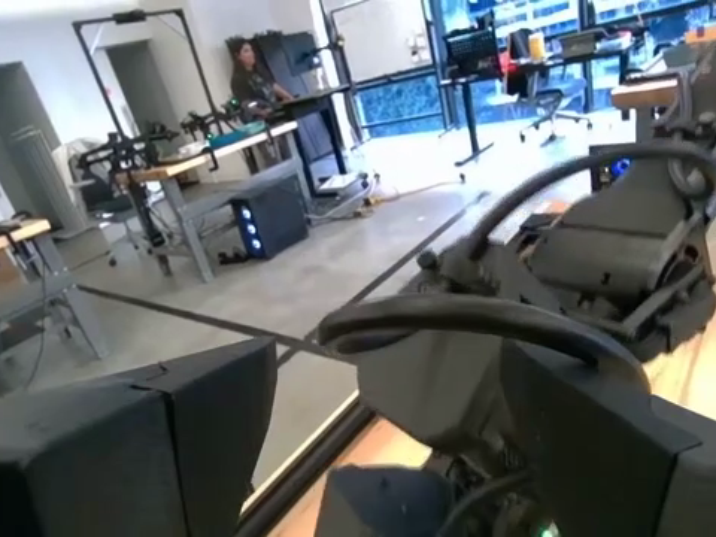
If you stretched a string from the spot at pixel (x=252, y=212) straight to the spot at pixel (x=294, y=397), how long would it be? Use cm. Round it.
182 cm
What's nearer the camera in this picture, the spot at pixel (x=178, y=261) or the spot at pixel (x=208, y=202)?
the spot at pixel (x=208, y=202)
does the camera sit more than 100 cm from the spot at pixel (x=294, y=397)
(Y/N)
Y
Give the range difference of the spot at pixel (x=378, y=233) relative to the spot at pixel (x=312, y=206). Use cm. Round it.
-71 cm
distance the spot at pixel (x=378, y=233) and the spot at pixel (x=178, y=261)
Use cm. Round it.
172 cm
